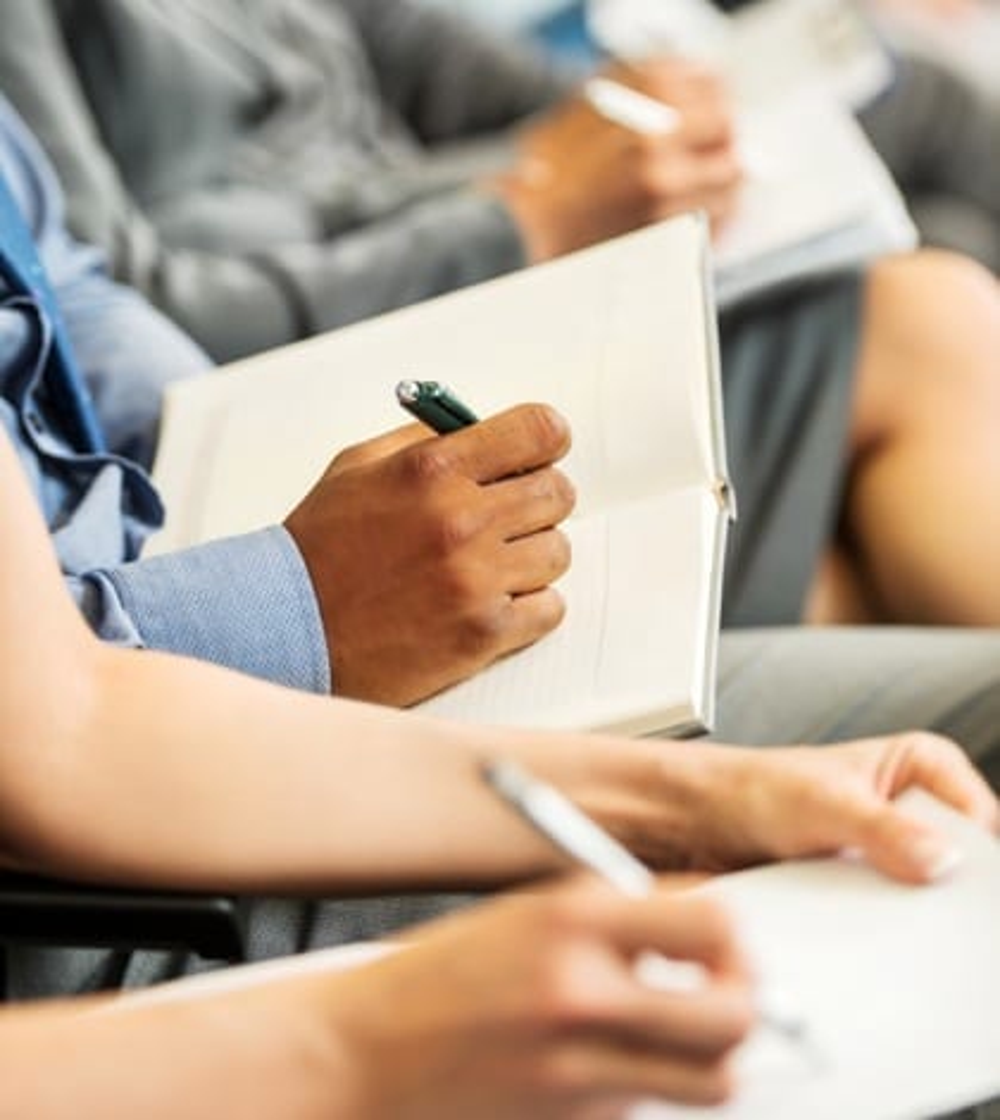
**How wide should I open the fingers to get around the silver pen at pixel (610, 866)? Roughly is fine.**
1 cm

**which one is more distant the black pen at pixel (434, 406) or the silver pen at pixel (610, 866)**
The black pen

